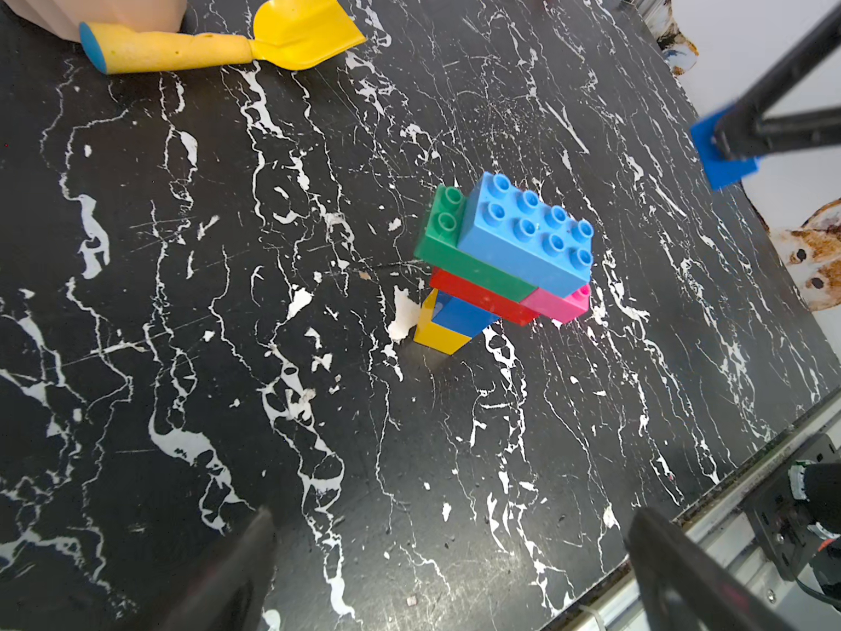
**Question:** keeping the gripper still, which horizontal direction in the frame should the light blue brick at (528, 234) go to line up with it?
Options: left | right
**Answer:** left

**Question:** If the light blue brick at (528, 234) stays put, which way does the held brick at (726, 172) go to reach it, right or left?
Options: left | right
**Answer:** left

